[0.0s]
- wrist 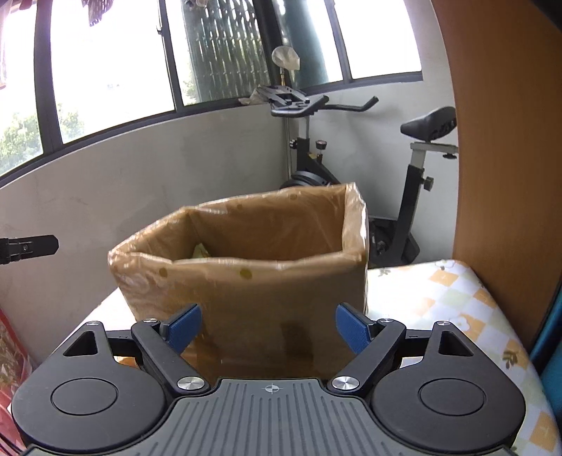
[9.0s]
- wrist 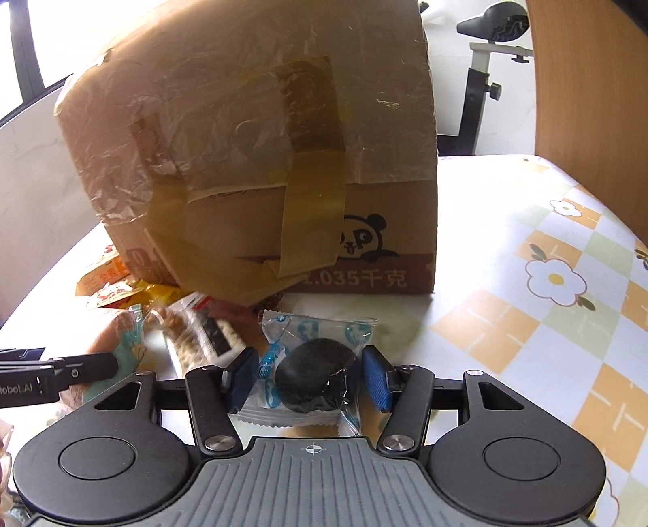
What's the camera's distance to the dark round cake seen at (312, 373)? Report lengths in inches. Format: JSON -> {"result_in": 4.9}
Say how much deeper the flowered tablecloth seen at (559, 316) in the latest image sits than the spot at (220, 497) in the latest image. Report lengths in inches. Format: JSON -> {"result_in": 4.5}
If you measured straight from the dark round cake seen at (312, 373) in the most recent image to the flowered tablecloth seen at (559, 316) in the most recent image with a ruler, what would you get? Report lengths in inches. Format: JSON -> {"result_in": 6.8}
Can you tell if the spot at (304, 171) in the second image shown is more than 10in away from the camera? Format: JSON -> {"result": false}
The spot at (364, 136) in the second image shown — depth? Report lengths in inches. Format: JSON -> {"result_in": 5.5}
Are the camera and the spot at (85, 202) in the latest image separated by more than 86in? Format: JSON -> {"result": false}
